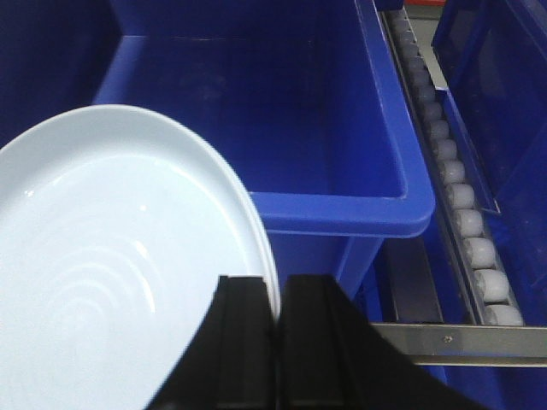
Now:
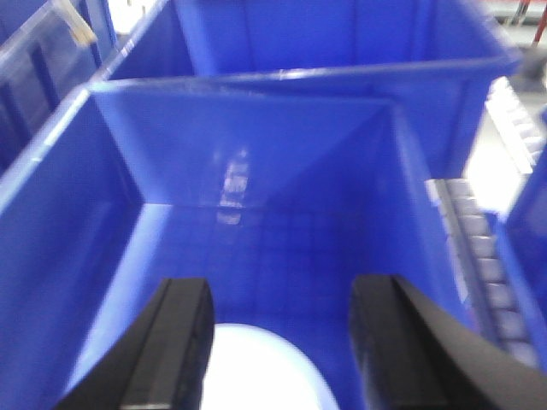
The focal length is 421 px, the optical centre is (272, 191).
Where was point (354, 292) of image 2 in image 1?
on the gripper
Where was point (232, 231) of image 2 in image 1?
[202, 58]
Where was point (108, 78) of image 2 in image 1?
out of view
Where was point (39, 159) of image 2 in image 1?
out of view
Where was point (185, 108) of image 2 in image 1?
out of view
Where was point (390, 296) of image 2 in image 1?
on the gripper
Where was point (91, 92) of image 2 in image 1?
out of view
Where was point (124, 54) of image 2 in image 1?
out of view
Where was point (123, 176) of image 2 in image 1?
[102, 4]
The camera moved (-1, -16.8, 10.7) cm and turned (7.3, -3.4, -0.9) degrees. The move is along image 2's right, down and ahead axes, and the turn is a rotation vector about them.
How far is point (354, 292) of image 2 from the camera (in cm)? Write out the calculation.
Same point in image 1: it moves with the camera, so can't triangulate
Depth by eye ~ 11.1 cm
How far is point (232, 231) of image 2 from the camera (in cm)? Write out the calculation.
Same point in image 1: (202, 58)
Lens distortion: small
Without the rotation = (202, 58) rotated by (-7.3, 3.4, 0.9) degrees = (231, 115)
Parallax in y = 115 - 231 = -116 px
Pixels from centre = 115 - 191 = -76 px
Depth = (focal length * move down - pixels from centre * move ahead) / parallax = (421 * (-16.8) - (-76) * 10.7) / (-116) = (-7072.8 - (-813.2)) / (-116) = -6259.6 / (-116) = 54.0 cm
